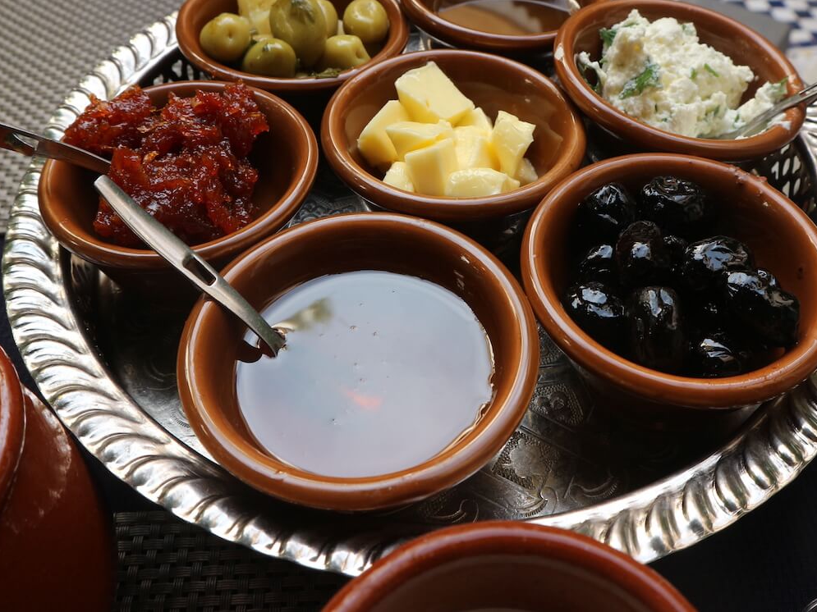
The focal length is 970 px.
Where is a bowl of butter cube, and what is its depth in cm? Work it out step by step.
Location: (452, 139)
Opposite edges: (321, 129), (585, 145)
Size in the image = √((585 - 321)² + (145 - 129)²) = 264 px
True size ≈ 10.0 cm
Distance = focal length × true size / size in the image = 970 × 10.0 / 264 = 36.7 cm
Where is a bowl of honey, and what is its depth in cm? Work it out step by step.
Location: (363, 363)
Opposite edges: (185, 405), (534, 325)
Size in the image = √((534 - 185)² + (405 - 325)²) = 358 px
True size ≈ 11.2 cm
Distance = focal length × true size / size in the image = 970 × 11.2 / 358 = 30.3 cm
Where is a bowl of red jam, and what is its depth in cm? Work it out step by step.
Location: (180, 176)
Opposite edges: (43, 216), (313, 137)
Size in the image = √((313 - 43)² + (216 - 137)²) = 281 px
True size ≈ 9.9 cm
Distance = focal length × true size / size in the image = 970 × 9.9 / 281 = 34.2 cm
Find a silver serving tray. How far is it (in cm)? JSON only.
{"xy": [555, 427], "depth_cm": 31.9}
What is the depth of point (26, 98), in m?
0.474
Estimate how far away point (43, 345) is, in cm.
31.6
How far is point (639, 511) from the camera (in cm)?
28.4
